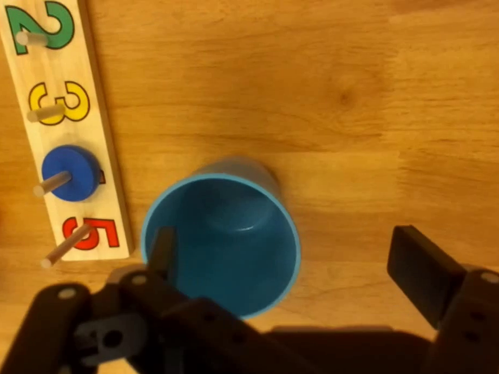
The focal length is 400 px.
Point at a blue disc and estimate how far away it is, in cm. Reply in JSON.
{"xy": [76, 173], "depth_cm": 25.8}
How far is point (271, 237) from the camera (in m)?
0.248
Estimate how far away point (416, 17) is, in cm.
21.9
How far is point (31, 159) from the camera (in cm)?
28.5
